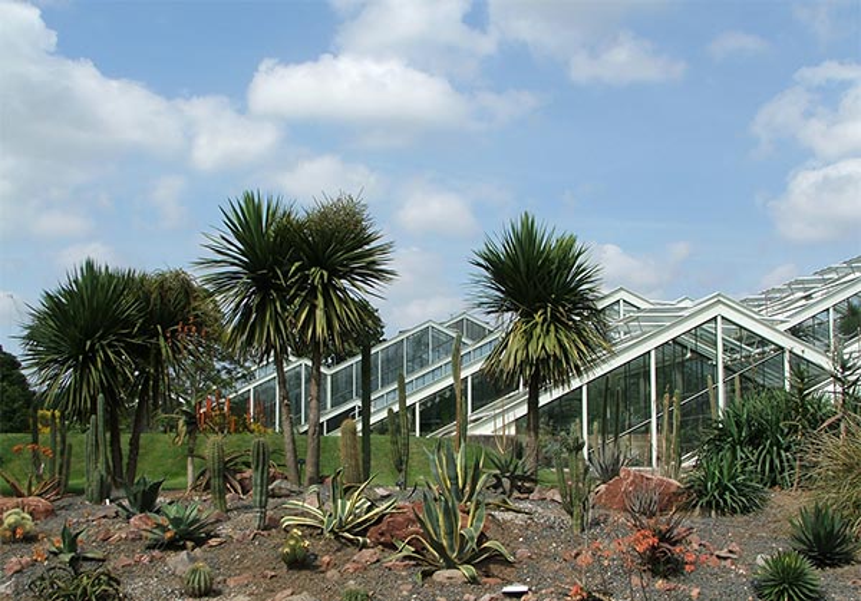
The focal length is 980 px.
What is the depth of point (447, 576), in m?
9.16
